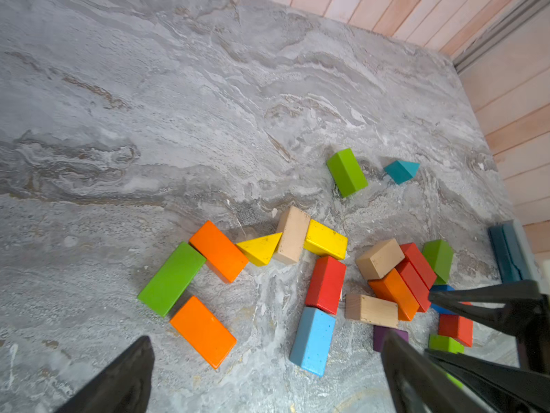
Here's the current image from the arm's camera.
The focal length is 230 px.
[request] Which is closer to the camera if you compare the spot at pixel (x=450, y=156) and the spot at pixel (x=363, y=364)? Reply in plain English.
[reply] The spot at pixel (x=363, y=364), I think.
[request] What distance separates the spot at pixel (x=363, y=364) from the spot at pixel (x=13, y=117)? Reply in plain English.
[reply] About 18.1 in apart.
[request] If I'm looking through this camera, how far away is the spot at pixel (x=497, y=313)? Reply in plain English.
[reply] 8.3 in.
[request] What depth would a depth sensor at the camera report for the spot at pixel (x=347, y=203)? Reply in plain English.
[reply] The spot at pixel (x=347, y=203) sits about 13.9 in away.
